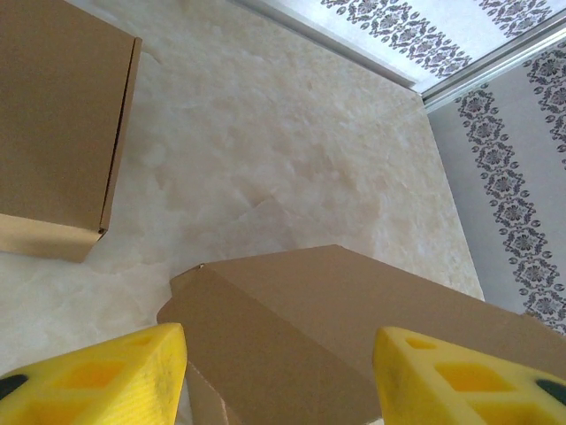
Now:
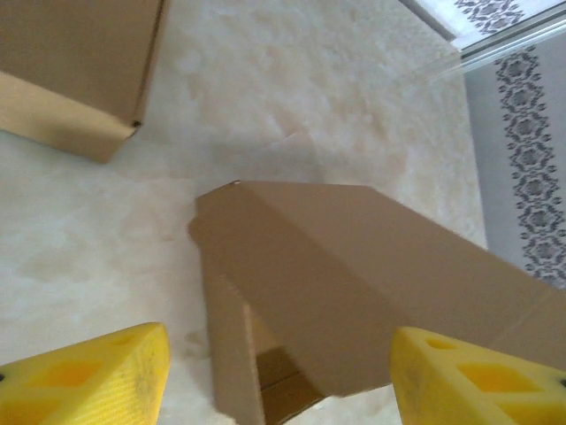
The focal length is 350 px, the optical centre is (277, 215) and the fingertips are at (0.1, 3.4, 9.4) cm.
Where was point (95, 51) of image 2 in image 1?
[62, 173]
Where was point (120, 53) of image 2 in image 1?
[84, 171]
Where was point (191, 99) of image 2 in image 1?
[159, 189]
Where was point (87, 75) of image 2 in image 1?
[56, 196]
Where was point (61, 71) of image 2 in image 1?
[31, 198]
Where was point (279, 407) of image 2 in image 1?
out of view
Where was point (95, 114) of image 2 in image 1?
[65, 228]
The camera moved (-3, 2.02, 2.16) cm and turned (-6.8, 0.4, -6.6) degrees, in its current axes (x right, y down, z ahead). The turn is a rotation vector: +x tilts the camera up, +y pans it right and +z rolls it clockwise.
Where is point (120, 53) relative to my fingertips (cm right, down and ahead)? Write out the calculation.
In image 1: (84, 171)
Lens distortion: small
Corrected for the turn = (84, 171) rotated by (6.8, -0.4, 6.6) degrees = (85, 105)
Parallax in y = 105 - 53 = 52 px
Pixels from centre = 105 - 215 = -110 px
Depth = (focal length * move down - pixels from centre * move ahead) / parallax = (350 * 2.02 - (-110) * 2.16) / 52 = (707 - (-237.6)) / 52 = 944.6 / 52 = 18.2 cm
Right of the camera: about -8.3 cm
Down from the camera: about -8.5 cm
From the fingertips = (right, down, depth) - fingertips = (-8.3, -8.5, 18.2) - (0.1, 3.4, 9.4) = (-8.4, -11.9, 8.8) cm
Is that point where the fingertips would close? no
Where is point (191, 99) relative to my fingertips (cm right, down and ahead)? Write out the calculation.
In image 1: (159, 189)
Lens distortion: small
Corrected for the turn = (159, 189) rotated by (6.8, -0.4, 6.6) degrees = (160, 133)
Parallax in y = 133 - 99 = 34 px
Pixels from centre = 133 - 215 = -82 px
Depth = (focal length * move down - pixels from centre * move ahead) / parallax = (350 * 2.02 - (-82) * 2.16) / 34 = (707 - (-177.12)) / 34 = 884.12 / 34 = 26.0 cm
Right of the camera = (x - centre x) * depth / focal length = (191 - 277) * 26.0 / 350 = -6.4 cm
Down from the camera = (y - centre y) * depth / focal length = (99 - 215) * 26.0 / 350 = -8.6 cm
From the fingertips = (right, down, depth) - fingertips = (-6.4, -8.6, 26.0) - (0.1, 3.4, 9.4) = (-6.5, -12.0, 16.6) cm
Is that point where the fingertips would close? no
